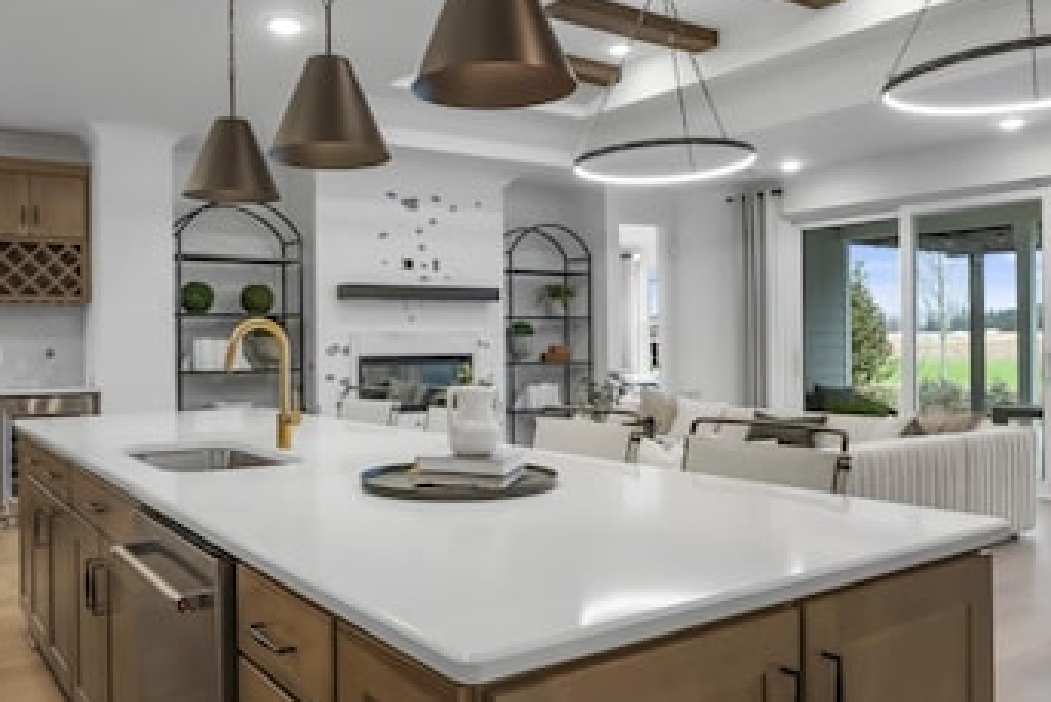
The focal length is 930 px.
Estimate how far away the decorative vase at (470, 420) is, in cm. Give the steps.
Edges: (475, 384), (475, 457)
True size ≈ 17.0 cm
Apparent size = 457 − 384 = 73 px
Depth = focal length × true size ÷ apparent size = 930 × 17.0 ÷ 73 = 216.6 cm
